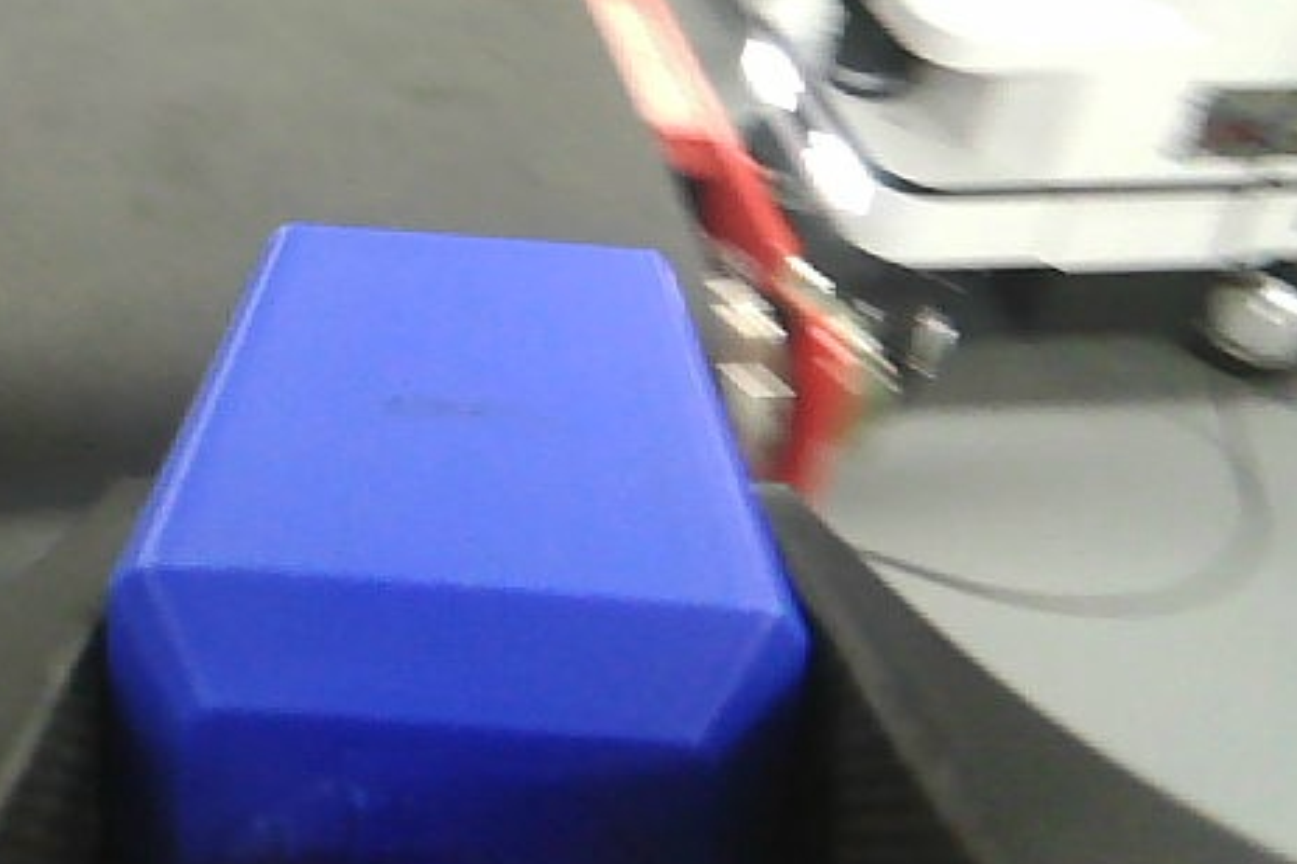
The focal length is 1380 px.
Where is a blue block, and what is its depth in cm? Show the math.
Position in the image: (454, 616)
Opposite edges: (113, 589), (786, 589)
Size in pixels = 786 - 113 = 673 px
Physical size ~ 4.4 cm
Distance = focal length * physical size / size in pixels = 1380 * 4.4 / 673 = 9.0 cm
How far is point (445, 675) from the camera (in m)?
0.087
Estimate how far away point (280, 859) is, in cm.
8.8
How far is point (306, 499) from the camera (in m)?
0.097
